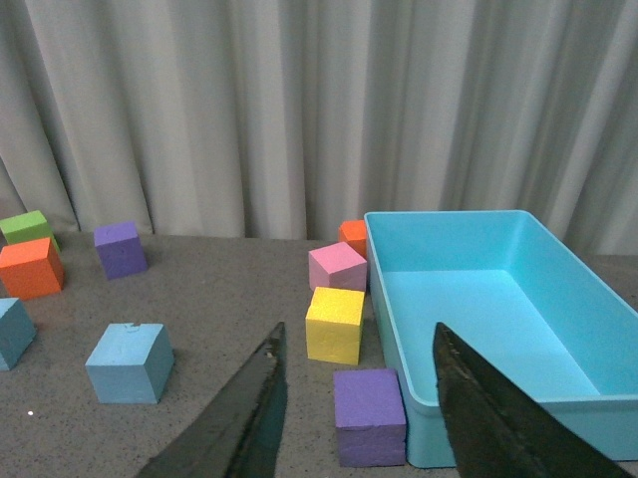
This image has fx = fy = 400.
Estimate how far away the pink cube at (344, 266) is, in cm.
54.7
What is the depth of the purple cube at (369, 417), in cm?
33.0
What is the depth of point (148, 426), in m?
0.389
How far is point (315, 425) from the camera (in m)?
0.388
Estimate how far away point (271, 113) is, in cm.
60.5
